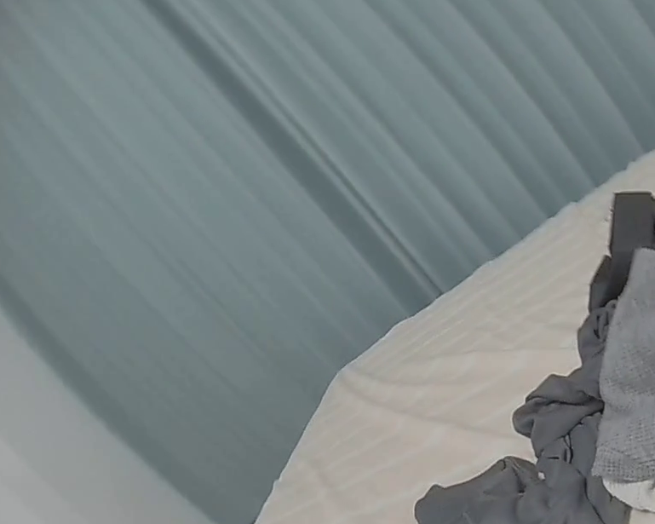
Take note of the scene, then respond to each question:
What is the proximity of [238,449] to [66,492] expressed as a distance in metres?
0.819

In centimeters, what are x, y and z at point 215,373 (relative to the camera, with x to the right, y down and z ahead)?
(-46.5, 43.3, 175.8)

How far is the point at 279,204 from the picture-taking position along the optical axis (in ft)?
4.876

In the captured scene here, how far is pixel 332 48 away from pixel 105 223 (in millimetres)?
1061

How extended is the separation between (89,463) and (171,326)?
830 mm

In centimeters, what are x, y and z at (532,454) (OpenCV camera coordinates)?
(17.4, 15.9, 32.3)

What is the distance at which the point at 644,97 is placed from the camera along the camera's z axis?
1061mm

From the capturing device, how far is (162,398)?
187.6 cm

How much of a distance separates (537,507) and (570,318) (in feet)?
1.034

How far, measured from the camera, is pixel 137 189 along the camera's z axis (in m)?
1.636

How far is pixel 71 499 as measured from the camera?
1.679m

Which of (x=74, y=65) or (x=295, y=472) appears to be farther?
(x=74, y=65)

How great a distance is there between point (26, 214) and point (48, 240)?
16.4 centimetres

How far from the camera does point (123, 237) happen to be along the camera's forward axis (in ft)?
5.612

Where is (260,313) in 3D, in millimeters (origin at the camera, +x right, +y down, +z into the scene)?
(-246, 182, 1619)

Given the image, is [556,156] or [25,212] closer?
[556,156]

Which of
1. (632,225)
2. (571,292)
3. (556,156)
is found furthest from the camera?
(556,156)

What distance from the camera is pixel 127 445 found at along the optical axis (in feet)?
6.659

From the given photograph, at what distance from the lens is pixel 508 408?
41.6cm

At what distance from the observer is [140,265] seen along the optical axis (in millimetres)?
1719

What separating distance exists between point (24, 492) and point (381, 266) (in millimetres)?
1936

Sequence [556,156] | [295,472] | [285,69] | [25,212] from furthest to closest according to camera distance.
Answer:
[25,212]
[285,69]
[556,156]
[295,472]
